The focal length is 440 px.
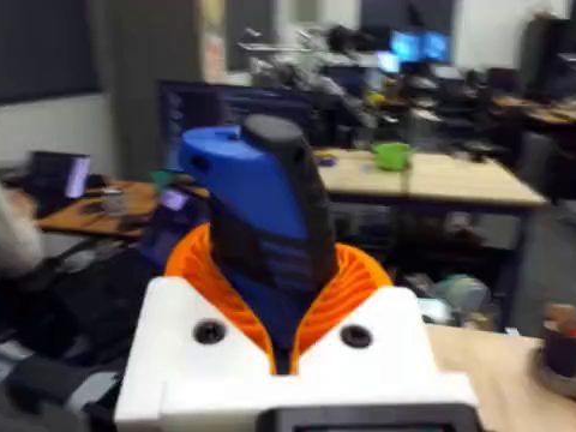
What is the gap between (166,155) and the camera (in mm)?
1651

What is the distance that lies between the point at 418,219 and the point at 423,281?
1.193m

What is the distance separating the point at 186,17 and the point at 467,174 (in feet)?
5.843

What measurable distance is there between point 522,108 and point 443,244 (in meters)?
2.984

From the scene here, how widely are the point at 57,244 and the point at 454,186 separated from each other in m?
2.281

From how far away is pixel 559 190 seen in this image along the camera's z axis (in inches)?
161.40

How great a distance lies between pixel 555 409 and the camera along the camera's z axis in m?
0.703

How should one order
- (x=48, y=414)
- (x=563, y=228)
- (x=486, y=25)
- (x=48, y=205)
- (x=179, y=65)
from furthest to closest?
(x=486, y=25), (x=563, y=228), (x=179, y=65), (x=48, y=205), (x=48, y=414)

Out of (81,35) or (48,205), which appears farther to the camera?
(81,35)

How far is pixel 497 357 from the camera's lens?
81.5 centimetres

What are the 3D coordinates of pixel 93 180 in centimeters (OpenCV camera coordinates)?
(-85.5, -15.5, 188.6)

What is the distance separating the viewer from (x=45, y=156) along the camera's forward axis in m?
1.858

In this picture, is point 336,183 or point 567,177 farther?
point 567,177

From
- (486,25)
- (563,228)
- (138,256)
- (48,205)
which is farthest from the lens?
(486,25)

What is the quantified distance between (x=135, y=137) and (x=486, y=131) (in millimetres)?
3505

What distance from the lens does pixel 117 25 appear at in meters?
2.672

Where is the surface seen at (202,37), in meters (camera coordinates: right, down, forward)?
(-0.510, -1.060, 2.573)

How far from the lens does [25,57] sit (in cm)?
239.1

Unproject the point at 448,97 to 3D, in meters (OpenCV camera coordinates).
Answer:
(1.822, -1.352, 5.083)

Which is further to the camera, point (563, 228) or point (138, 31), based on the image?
point (563, 228)

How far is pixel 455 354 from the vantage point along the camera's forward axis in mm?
810

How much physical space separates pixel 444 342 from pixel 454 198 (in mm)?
1239

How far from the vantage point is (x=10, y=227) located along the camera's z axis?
4.164 feet
